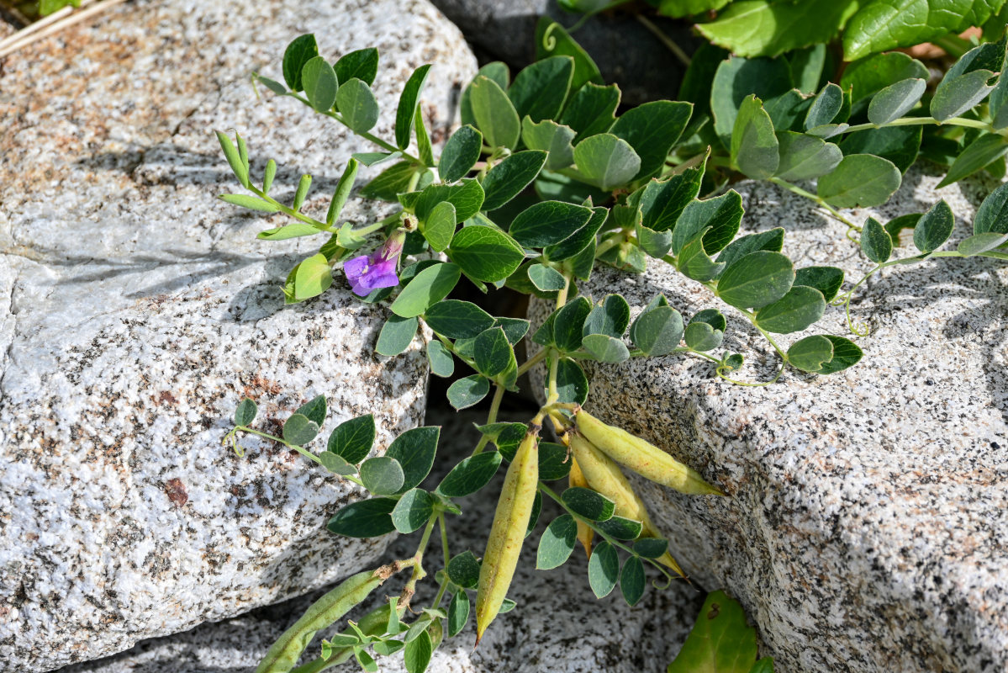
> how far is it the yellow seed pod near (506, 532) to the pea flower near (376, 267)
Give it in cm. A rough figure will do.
7 centimetres
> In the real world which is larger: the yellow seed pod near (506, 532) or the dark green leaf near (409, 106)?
the yellow seed pod
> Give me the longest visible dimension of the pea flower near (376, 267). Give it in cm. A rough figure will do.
2 centimetres
